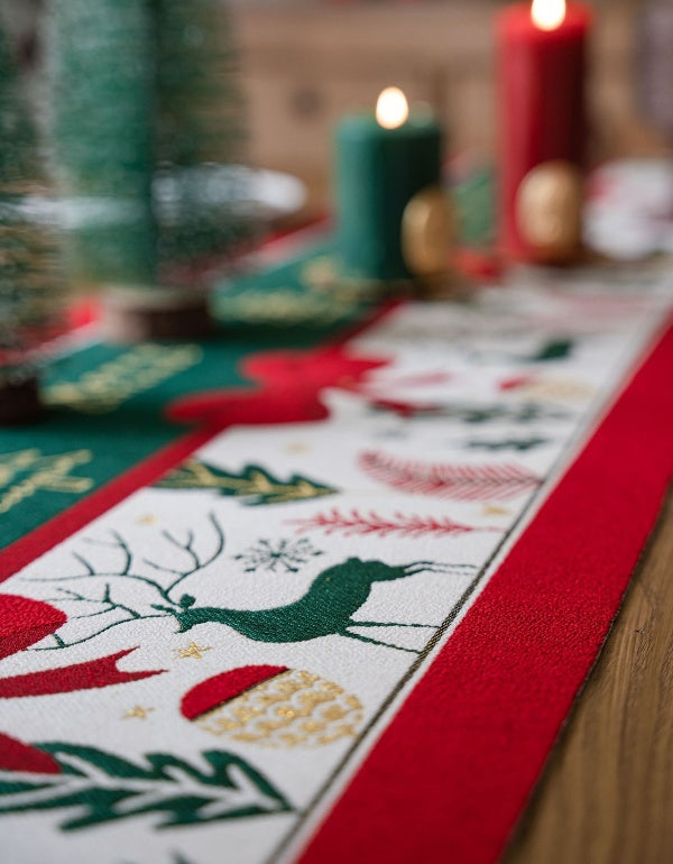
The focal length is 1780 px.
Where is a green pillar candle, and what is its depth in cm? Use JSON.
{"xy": [381, 190], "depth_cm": 106.8}
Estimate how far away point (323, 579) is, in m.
0.69
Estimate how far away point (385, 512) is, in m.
0.74
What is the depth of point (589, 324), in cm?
102.0
